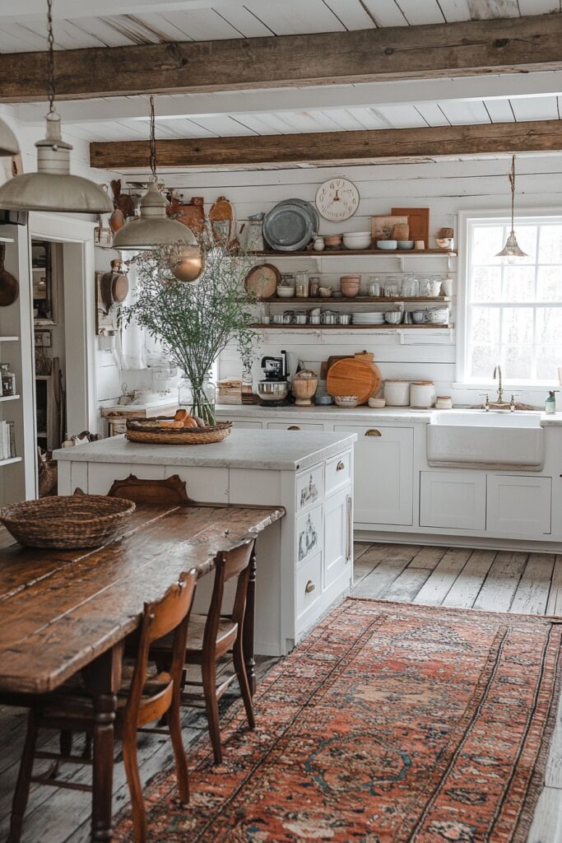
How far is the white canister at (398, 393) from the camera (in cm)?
688.7
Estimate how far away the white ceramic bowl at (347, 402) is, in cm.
684.0
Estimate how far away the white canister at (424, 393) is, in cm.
679.3
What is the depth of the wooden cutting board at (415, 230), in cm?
681.2
